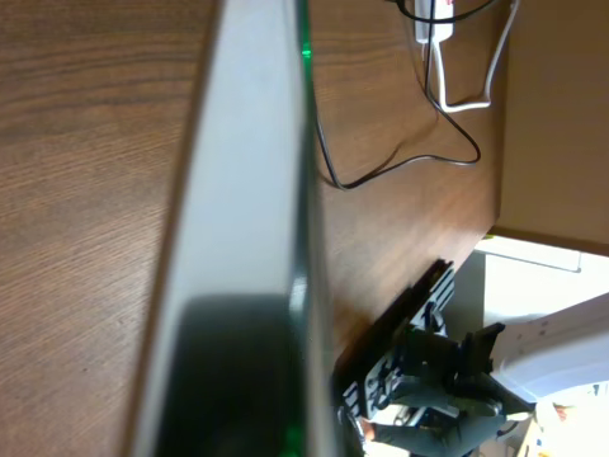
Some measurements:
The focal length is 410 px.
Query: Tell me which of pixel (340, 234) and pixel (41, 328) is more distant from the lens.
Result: Pixel (340, 234).
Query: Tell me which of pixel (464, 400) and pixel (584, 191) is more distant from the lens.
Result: Pixel (584, 191).
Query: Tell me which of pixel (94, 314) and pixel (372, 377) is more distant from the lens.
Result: Pixel (372, 377).
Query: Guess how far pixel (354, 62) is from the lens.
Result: About 41 centimetres.
